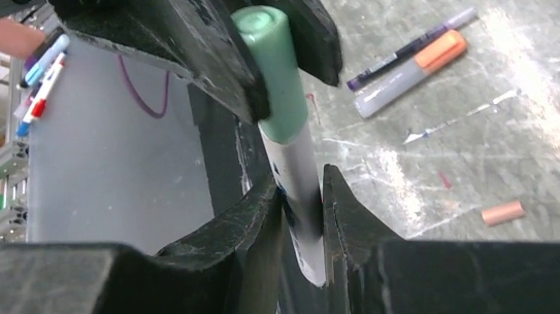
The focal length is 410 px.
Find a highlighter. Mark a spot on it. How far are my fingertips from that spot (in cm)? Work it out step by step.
Where the fingertips would meet: at (303, 173), depth ≈ 14.9 cm
Highlighter: at (449, 46), depth ≈ 36.7 cm
Ahead = object depth − fingertip depth = 36.7 − 14.9 = 21.8 cm
Right of the fingertips ≈ 12.4 cm
Down from the fingertips ≈ -8.7 cm
Distance = √(ahead² + right² + down²) = √(21.8² + 12.4² + (-8.7)²) = 26.5 cm
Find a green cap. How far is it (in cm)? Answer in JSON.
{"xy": [263, 26], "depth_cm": 7.6}
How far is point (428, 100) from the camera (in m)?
0.380
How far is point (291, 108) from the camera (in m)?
0.089
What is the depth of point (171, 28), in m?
0.090
